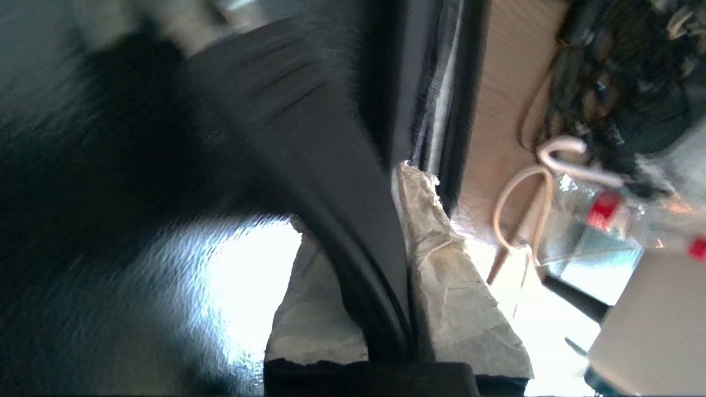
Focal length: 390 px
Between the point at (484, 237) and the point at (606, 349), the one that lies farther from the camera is the point at (606, 349).
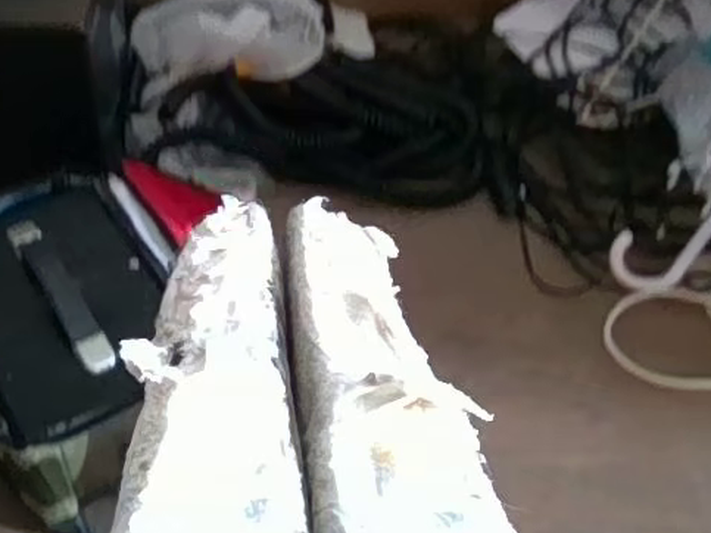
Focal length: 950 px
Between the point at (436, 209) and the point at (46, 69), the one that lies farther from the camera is the point at (436, 209).
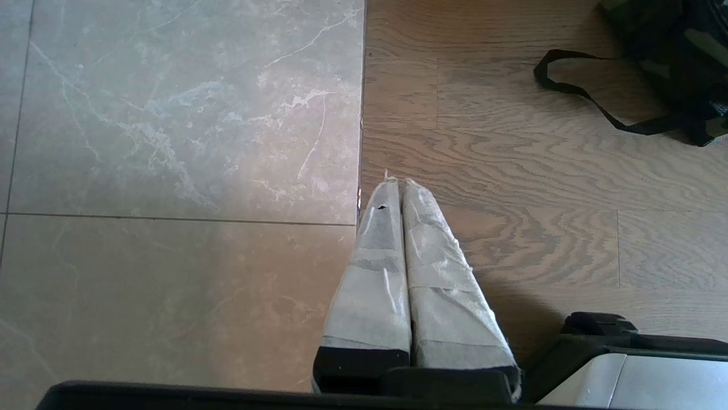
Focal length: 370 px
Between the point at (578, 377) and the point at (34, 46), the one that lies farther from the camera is the point at (34, 46).
